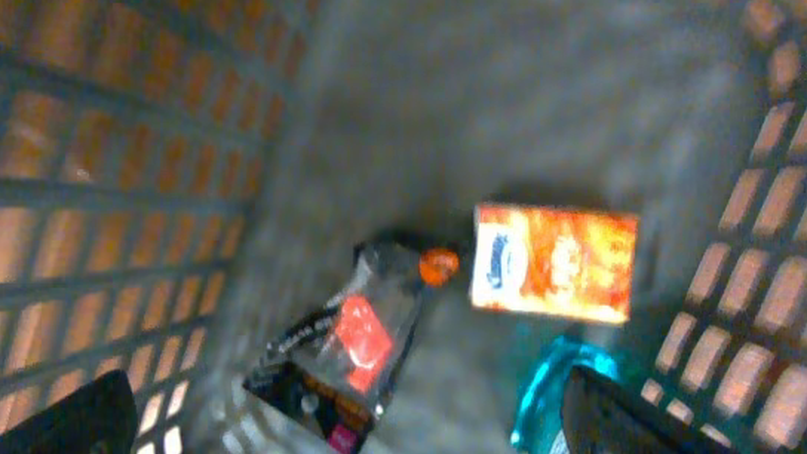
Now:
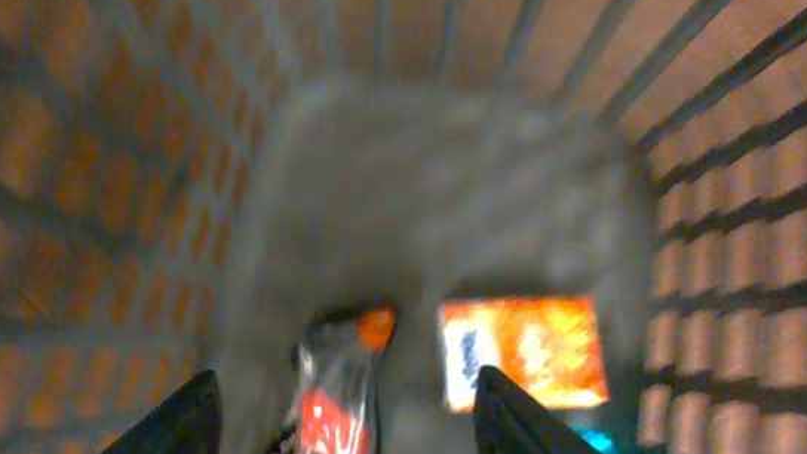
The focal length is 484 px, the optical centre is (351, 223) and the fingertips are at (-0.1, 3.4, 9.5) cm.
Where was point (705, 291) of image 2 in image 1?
[773, 230]
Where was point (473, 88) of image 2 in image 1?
out of view
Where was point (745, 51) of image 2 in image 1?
out of view
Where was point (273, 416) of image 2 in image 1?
[310, 287]
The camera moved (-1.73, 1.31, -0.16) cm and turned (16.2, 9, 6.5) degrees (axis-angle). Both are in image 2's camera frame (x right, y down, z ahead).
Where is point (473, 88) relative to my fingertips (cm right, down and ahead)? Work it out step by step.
In image 1: out of view, so can't triangulate
Depth by eye ≈ 28.3 cm
Right of the camera = (x - centre x) · depth / focal length = (473 - 351) · 28.3 / 484 = 7.1 cm
Down from the camera = (y - centre y) · depth / focal length = (88 - 223) · 28.3 / 484 = -7.9 cm
From the fingertips = (right, down, depth) - fingertips = (7.1, -7.9, 28.3) - (-0.1, 3.4, 9.5) = (7.2, -11.3, 18.8) cm
If I closed now, would that point be between the fingertips? no
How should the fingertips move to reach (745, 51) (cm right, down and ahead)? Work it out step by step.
In image 1: out of view, so can't triangulate
Depth by eye ≈ 19.6 cm
Right of the camera ≈ 16.2 cm
Down from the camera ≈ -7.1 cm
From the fingertips = (right, down, depth) - fingertips = (16.2, -7.1, 19.6) - (-0.1, 3.4, 9.5) = (16.3, -10.5, 10.1) cm
If I closed now, would that point be between the fingertips? no
